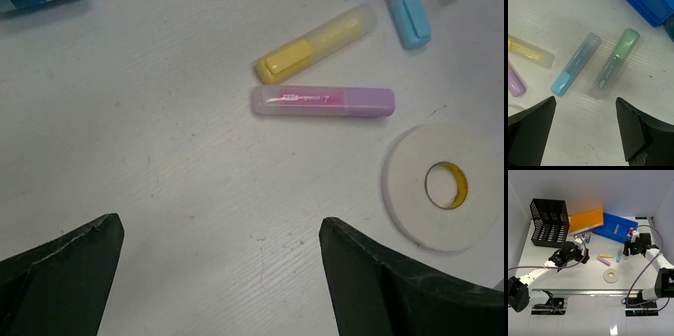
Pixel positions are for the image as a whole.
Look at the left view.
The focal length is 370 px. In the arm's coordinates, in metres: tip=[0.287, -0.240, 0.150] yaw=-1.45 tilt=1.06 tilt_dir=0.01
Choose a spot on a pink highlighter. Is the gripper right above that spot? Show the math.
Pink highlighter: at (323, 101)
Going straight down, the gripper lands at: (193, 233)
Offset right in the picture ≈ 0.099 m
Offset up in the picture ≈ 0.104 m
Picture right, in the arm's axes = (cos(yaw), sin(yaw)) = (cos(-1.45), sin(-1.45)) = (0.121, -0.993)
Picture up, in the arm's axes = (-sin(yaw), cos(yaw)) = (0.993, 0.121)
Move = offset right × picture right + offset up × picture up = 0.099 × (0.121, -0.993) + 0.104 × (0.993, 0.121) = (0.115, -0.086) m
Goal = tip + move = (0.287, -0.240) + (0.115, -0.086) = (0.402, -0.326) m
Length of the move = √(0.115² + (-0.086)²) = 0.144 m
Lined up (within 0.02 m)? 0.144 ≥ 0.02, so no
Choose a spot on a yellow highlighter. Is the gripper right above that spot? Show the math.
Yellow highlighter: at (315, 45)
Going straight down, the gripper lands at: (193, 233)
Offset right in the picture ≈ 0.094 m
Offset up in the picture ≈ 0.153 m
Picture right, in the arm's axes = (cos(yaw), sin(yaw)) = (cos(-1.45), sin(-1.45)) = (0.121, -0.993)
Picture up, in the arm's axes = (-sin(yaw), cos(yaw)) = (0.993, 0.121)
Move = offset right × picture right + offset up × picture up = 0.094 × (0.121, -0.993) + 0.153 × (0.993, 0.121) = (0.163, -0.075) m
Goal = tip + move = (0.287, -0.240) + (0.163, -0.075) = (0.450, -0.315) m
Length of the move = √(0.163² + (-0.075)²) = 0.179 m
Lined up (within 0.02 m)? 0.179 ≥ 0.02, so no
